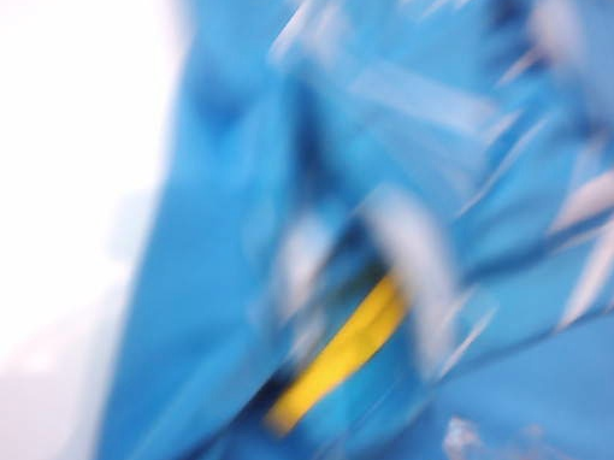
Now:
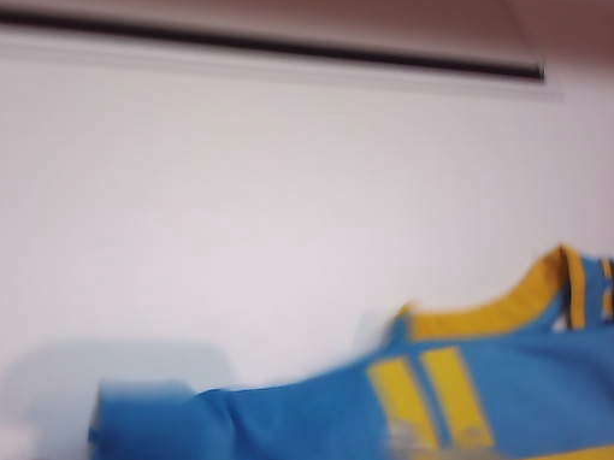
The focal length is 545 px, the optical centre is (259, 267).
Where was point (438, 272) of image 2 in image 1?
out of view
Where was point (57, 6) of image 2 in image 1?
out of view
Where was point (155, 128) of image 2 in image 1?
out of view
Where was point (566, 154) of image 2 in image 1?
out of view
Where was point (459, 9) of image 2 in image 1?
out of view
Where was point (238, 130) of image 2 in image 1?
out of view
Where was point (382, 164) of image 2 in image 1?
out of view
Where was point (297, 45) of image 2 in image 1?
out of view
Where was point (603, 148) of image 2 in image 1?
out of view
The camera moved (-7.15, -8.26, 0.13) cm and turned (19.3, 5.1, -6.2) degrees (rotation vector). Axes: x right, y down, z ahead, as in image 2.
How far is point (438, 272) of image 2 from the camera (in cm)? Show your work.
Match in image 1: out of view, so can't triangulate
Depth by eye ~ 29.6 cm
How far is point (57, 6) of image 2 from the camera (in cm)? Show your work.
Match in image 1: out of view, so can't triangulate
Depth by eye ~ 28.7 cm
